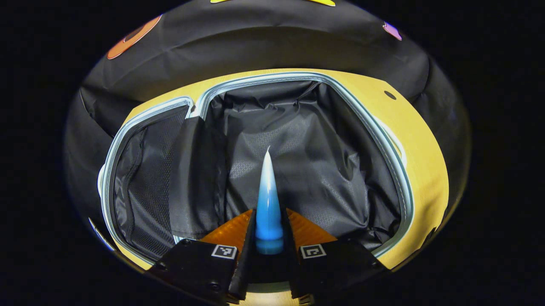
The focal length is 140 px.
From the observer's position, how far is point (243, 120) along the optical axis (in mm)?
201

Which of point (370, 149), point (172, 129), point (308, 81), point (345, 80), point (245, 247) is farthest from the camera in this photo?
point (345, 80)

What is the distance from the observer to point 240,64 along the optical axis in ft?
0.934

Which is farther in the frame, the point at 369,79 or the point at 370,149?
the point at 369,79

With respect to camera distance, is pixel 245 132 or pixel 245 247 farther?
pixel 245 132

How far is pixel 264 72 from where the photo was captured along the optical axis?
1.035ft

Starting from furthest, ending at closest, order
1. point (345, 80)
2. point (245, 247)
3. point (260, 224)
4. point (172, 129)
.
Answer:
point (345, 80) → point (172, 129) → point (260, 224) → point (245, 247)

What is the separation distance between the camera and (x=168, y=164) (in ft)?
0.441

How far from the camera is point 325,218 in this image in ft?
0.435

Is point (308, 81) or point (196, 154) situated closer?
point (196, 154)

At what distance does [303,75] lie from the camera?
18.3 cm

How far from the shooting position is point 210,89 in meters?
0.162

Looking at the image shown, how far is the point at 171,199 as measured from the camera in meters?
0.088

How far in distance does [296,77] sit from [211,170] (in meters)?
0.199

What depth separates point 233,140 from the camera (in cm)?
18.1

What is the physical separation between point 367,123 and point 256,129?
0.151m

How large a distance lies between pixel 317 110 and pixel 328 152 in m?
0.090

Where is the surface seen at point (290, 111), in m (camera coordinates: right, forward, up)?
(0.030, 0.209, 0.081)

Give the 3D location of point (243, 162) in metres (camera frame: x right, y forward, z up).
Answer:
(-0.036, 0.166, -0.012)

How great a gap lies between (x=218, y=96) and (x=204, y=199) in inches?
6.44

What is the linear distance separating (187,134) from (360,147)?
0.207 metres

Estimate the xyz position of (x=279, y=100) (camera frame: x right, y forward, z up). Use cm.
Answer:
(1.3, 21.4, 10.4)

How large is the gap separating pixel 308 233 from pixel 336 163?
113 millimetres
